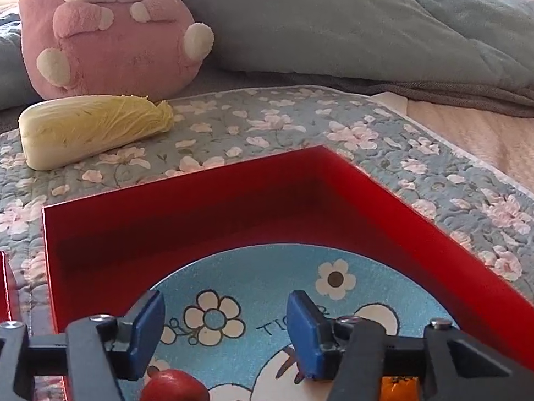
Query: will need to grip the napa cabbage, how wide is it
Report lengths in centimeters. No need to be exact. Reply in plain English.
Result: 7cm, roughly.
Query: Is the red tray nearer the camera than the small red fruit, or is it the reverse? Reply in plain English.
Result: The small red fruit, I think.
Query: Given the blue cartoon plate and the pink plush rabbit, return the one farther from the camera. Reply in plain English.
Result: My answer is the pink plush rabbit.
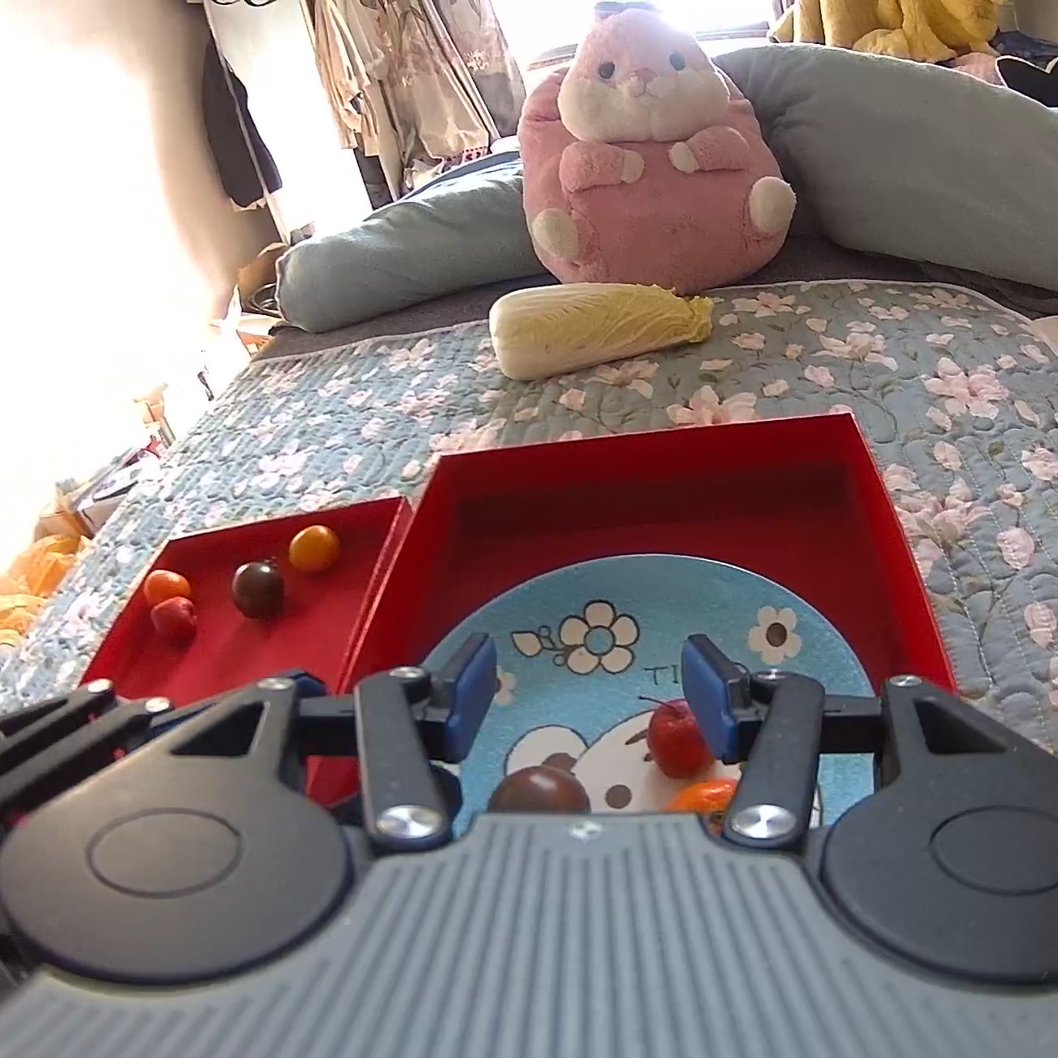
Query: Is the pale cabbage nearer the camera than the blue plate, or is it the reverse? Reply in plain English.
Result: The blue plate, I think.
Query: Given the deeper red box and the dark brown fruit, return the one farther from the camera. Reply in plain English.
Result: My answer is the deeper red box.
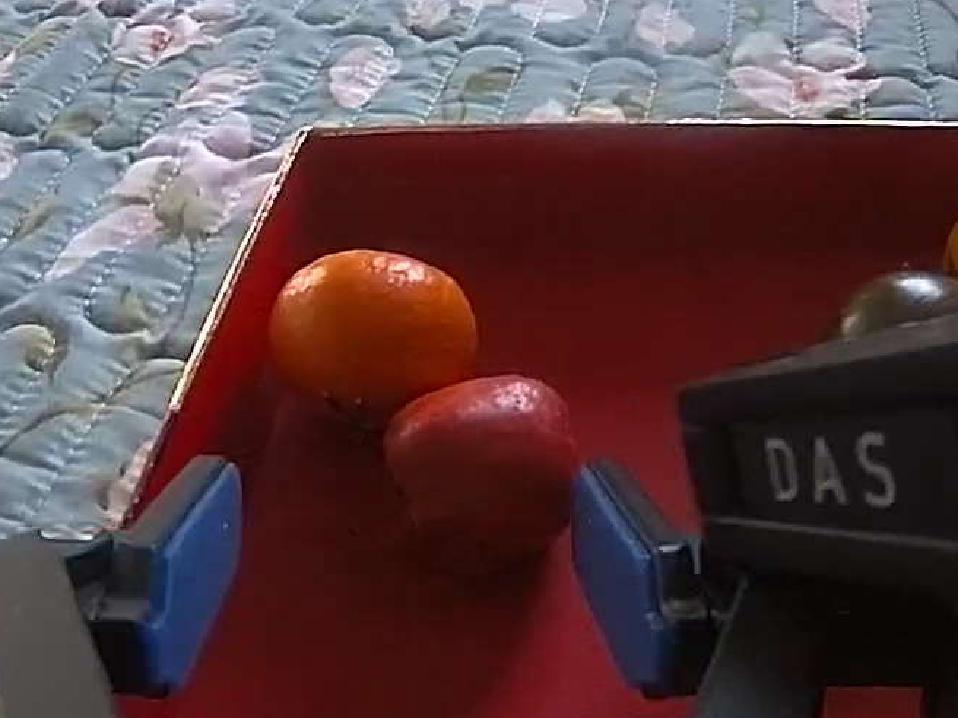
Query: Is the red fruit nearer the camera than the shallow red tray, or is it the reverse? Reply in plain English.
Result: The red fruit, I think.
